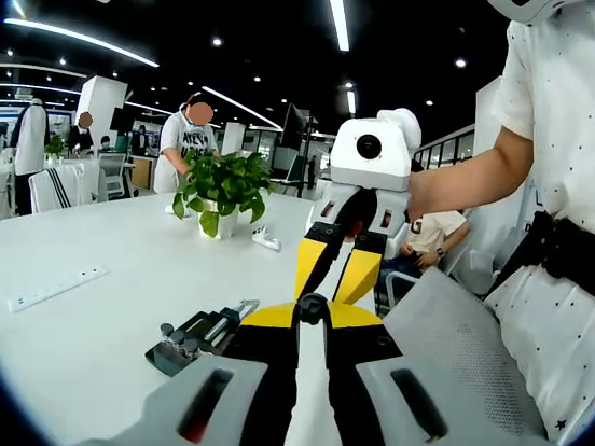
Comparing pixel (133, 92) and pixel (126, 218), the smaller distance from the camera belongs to pixel (126, 218).
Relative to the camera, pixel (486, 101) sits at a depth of 1709 millimetres.
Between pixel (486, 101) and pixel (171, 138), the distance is 3247 millimetres.
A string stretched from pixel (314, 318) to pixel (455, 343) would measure 260 millimetres.
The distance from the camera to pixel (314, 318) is 121 millimetres.
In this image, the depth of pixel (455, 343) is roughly 227 millimetres.
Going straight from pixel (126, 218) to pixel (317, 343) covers 807 millimetres.
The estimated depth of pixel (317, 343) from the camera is 355 millimetres.
